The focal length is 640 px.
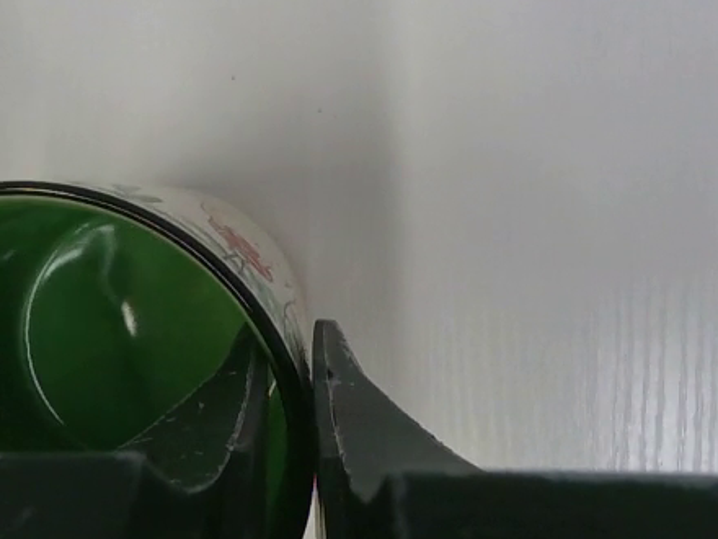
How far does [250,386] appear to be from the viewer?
10.2 cm

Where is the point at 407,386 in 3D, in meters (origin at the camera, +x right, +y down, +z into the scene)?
(0.016, 0.039, 0.216)

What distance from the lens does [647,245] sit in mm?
203

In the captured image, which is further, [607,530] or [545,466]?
[545,466]

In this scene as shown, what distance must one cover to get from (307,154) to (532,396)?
11.0 cm

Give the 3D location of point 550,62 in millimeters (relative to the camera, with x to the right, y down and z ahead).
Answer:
(62, -67, 209)

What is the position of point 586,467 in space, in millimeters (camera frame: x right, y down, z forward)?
(70, 61, 205)

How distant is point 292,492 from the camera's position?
0.116m

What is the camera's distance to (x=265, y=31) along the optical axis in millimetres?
228

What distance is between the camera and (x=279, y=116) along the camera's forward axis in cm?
22.6

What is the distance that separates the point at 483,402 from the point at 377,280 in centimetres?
5.2

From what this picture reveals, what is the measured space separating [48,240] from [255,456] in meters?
0.125

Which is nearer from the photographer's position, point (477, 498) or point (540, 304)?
point (477, 498)

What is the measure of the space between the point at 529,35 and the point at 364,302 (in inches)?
4.07

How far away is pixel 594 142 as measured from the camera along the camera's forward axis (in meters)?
0.206

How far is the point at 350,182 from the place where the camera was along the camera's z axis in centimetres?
22.1

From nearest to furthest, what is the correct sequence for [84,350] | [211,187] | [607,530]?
[607,530]
[84,350]
[211,187]

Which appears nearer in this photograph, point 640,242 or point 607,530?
point 607,530

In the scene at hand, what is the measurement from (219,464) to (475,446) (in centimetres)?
15.4

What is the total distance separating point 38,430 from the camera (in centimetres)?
17.4

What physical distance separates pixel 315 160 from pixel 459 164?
0.049m

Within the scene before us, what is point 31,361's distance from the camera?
0.178m

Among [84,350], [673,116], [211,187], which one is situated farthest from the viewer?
[211,187]
